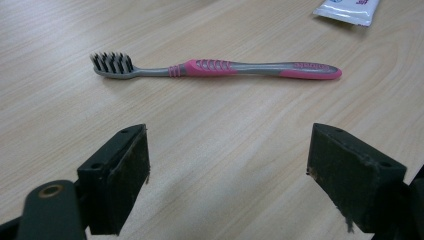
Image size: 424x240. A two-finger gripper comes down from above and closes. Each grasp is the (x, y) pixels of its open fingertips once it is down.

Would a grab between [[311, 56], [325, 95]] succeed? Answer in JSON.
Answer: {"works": false, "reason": "slips"}

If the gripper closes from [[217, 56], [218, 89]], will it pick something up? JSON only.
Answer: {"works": true}

